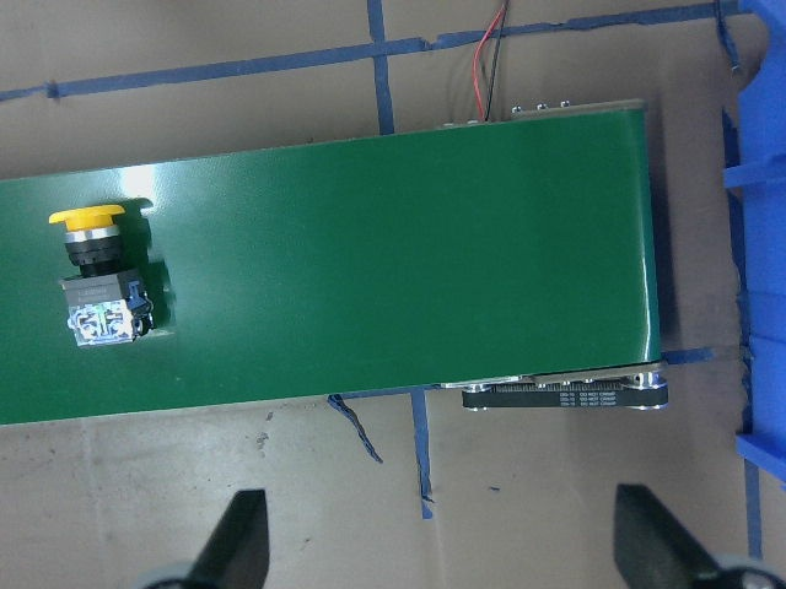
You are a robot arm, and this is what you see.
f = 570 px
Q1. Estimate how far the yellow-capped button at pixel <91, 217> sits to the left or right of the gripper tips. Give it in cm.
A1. left: 18.8 centimetres

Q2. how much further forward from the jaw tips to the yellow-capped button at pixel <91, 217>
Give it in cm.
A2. 18.0 centimetres

